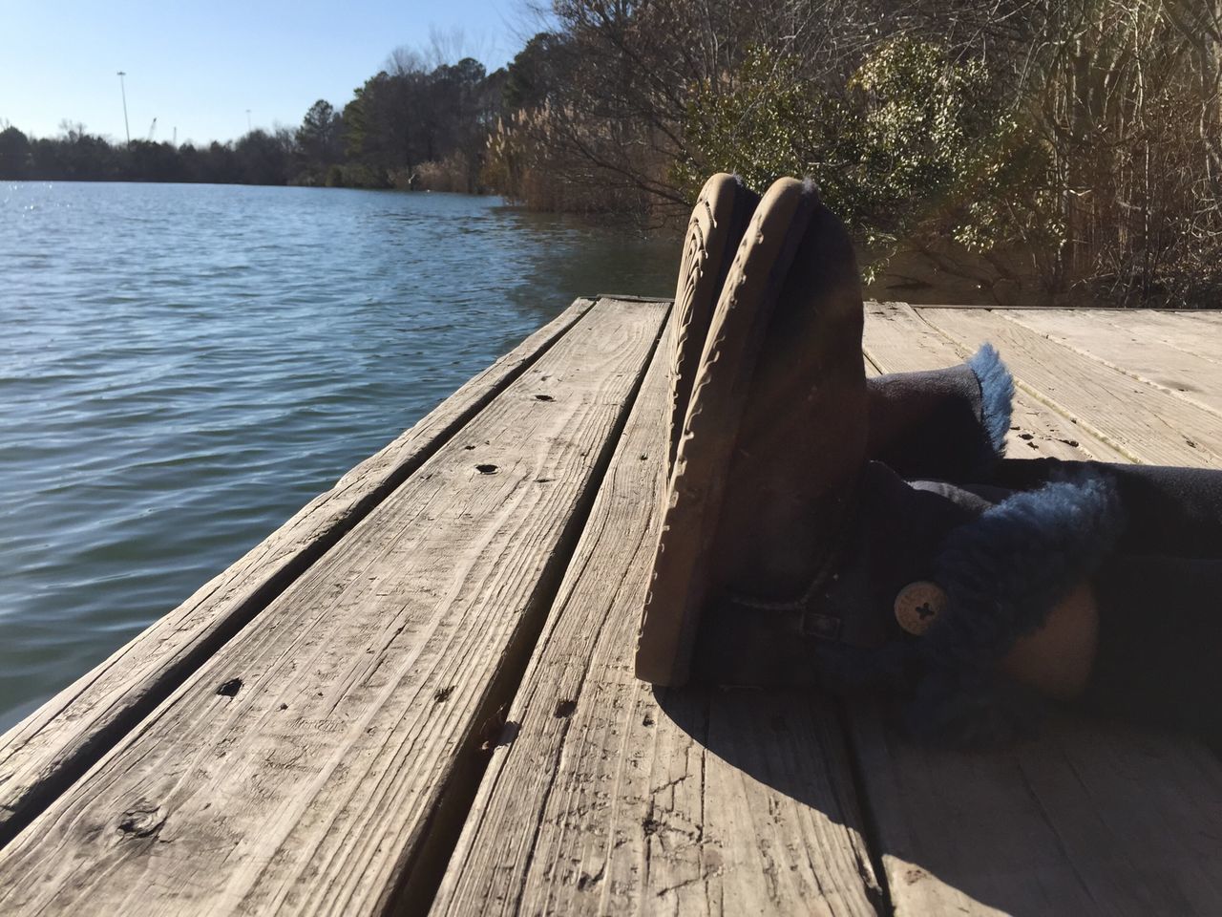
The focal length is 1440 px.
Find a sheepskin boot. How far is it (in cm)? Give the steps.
Position in the image: (764, 428)
Opposite edges: (684, 681), (811, 186)
Span in pixels = sqrt((811 - 684)**2 + (681 - 186)**2) = 511 px
True span ~ 25.7 cm
Distance from the camera = focal length * true span / span in pixels = 1440 * 25.7 / 511 = 72.4 cm
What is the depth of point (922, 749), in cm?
72.5
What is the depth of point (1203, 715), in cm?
72.0
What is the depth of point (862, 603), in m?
0.744
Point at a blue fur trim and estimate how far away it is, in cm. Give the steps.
Position in the image: (1006, 604)
Opposite edges: (933, 738), (1079, 472)
Span in pixels = sqrt((1079 - 933)**2 + (738 - 472)**2) = 303 px
True span ~ 15.2 cm
Distance from the camera = focal length * true span / span in pixels = 1440 * 15.2 / 303 = 72.2 cm
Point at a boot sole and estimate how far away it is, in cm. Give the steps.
Position in the image: (716, 432)
Opposite edges: (650, 681), (782, 179)
Span in pixels = sqrt((782 - 650)**2 + (681 - 179)**2) = 519 px
True span ~ 25.7 cm
Distance from the camera = focal length * true span / span in pixels = 1440 * 25.7 / 519 = 71.3 cm
